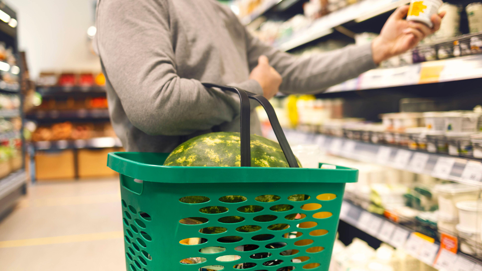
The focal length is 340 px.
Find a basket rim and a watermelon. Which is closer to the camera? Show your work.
Basket rim: at (224, 172), depth ≈ 51.9 cm
Watermelon: at (226, 152), depth ≈ 61.9 cm
Depths: 51.9 < 61.9
Answer: basket rim
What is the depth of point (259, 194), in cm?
54.9
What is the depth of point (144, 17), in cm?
73.3
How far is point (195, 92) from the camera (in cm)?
70.2
